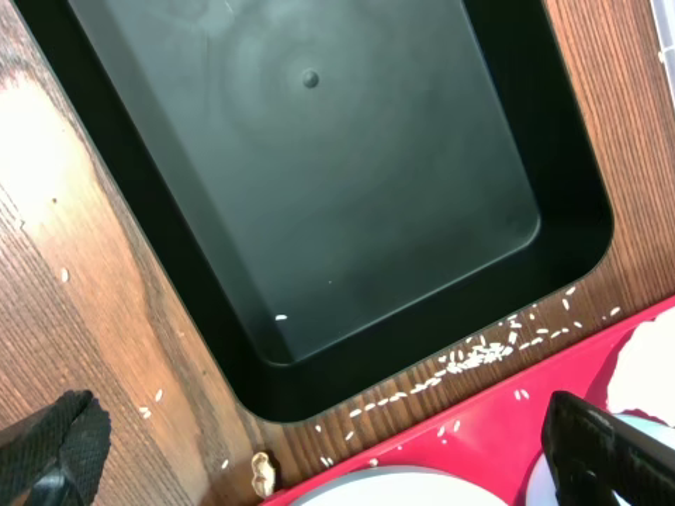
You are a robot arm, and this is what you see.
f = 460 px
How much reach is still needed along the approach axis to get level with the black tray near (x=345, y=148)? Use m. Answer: about 0.151 m
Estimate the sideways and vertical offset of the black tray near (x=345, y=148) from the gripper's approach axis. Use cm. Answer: 1.0 cm to the right, 2.1 cm up
